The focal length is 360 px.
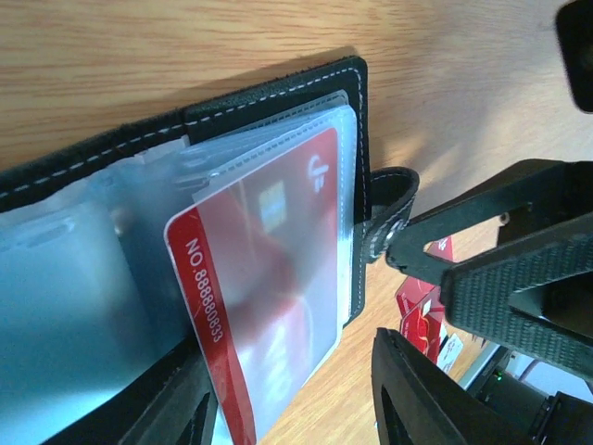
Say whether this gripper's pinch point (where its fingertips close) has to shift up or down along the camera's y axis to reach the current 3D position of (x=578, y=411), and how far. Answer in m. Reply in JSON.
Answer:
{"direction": "down", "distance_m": 0.176}

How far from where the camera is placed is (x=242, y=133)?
80mm

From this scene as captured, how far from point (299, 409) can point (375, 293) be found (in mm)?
61

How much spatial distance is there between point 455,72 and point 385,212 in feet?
0.26

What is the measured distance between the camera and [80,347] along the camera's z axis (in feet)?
0.22

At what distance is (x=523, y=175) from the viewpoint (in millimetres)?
140

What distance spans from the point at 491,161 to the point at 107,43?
0.697 ft

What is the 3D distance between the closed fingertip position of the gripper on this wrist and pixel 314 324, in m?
0.02

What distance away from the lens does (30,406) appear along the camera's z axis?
6.4 cm

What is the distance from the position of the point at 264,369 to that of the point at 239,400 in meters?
0.01

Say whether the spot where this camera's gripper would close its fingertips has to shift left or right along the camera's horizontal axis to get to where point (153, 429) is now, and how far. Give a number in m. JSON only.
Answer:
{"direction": "left", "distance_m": 0.024}

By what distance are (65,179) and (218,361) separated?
0.161 ft

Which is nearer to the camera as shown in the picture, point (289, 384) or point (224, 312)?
point (224, 312)

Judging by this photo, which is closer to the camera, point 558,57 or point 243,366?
point 243,366

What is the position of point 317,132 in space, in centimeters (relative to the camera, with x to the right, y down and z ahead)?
(0.6, -2.1, 8.8)

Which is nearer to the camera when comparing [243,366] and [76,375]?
[76,375]

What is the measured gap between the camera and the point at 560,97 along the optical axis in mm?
267

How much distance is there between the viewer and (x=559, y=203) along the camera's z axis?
144 mm

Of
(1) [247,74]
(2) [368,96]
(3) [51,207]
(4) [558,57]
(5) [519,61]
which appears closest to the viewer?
(3) [51,207]

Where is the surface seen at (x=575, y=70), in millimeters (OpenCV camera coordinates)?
(105, -55, 134)

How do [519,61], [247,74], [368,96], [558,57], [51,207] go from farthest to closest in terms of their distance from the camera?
1. [558,57]
2. [519,61]
3. [368,96]
4. [247,74]
5. [51,207]

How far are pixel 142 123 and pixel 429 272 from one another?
115mm

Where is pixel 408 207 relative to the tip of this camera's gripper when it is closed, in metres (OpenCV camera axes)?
(0.036, -0.038, 0.020)

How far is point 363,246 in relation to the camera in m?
0.12

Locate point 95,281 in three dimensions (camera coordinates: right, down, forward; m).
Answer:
(-0.036, 0.011, 0.066)

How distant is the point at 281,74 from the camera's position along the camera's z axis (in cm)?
8.8

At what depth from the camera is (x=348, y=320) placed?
140mm
